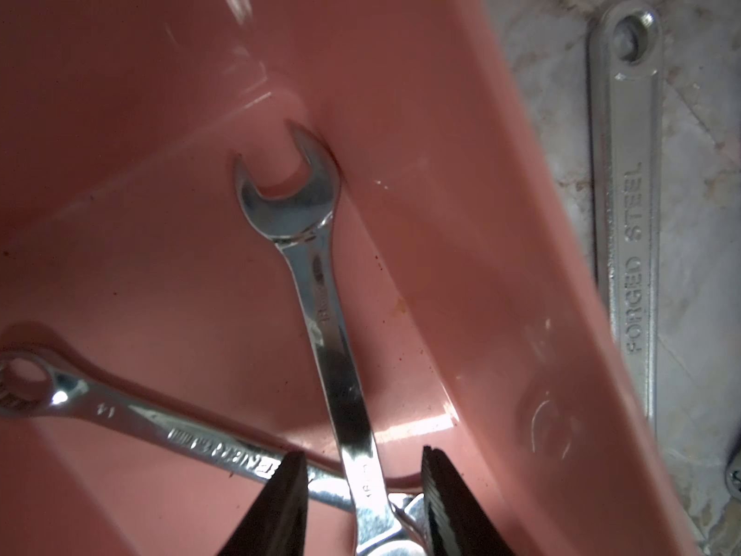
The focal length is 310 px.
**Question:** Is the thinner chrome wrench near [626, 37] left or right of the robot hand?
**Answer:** right

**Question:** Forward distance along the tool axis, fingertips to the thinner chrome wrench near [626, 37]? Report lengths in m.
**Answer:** 0.078

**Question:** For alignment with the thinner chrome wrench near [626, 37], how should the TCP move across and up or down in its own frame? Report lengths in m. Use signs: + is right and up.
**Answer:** 0.095, 0.113

